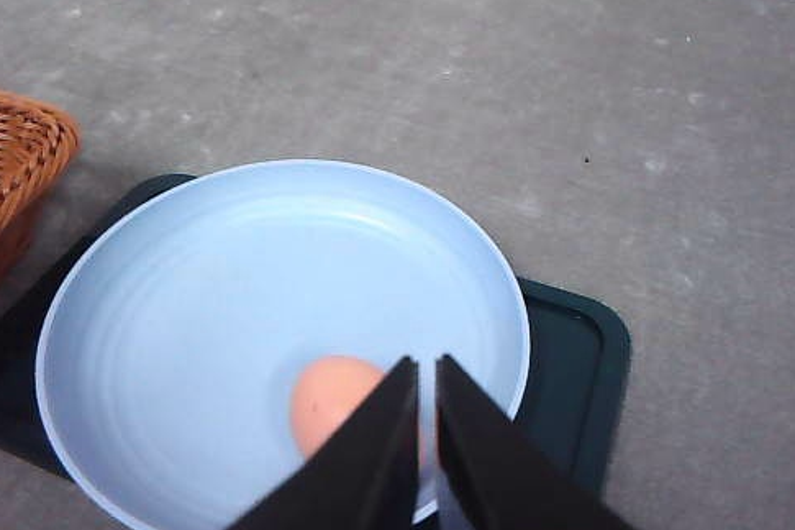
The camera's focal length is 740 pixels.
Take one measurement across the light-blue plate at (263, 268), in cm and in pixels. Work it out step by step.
Actual size ~ 19.8 cm
Edge pixels: (45, 429), (488, 239)
Size in the image = sqrt((488 - 45)**2 + (429 - 239)**2) = 482 px
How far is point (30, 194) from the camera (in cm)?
33.3
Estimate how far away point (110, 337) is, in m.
0.320
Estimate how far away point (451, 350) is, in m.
0.333
